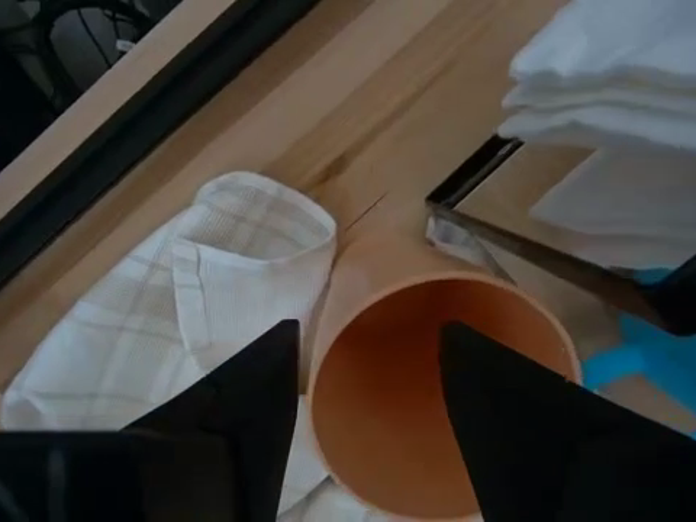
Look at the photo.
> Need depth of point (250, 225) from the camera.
Around 8.6in.
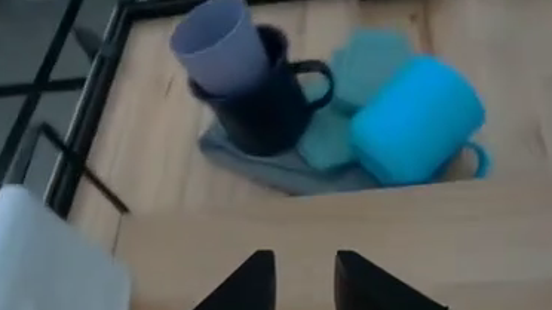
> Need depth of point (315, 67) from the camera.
Around 17.8in.
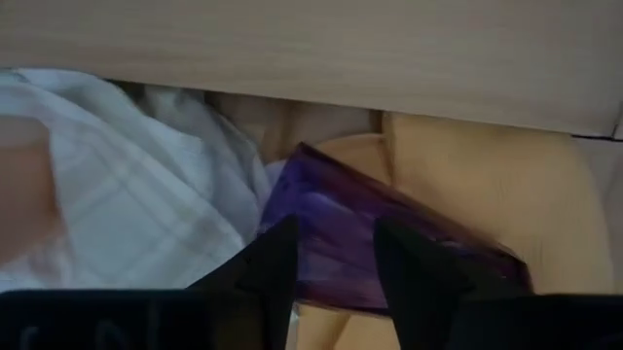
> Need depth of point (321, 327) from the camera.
Around 9.8in.
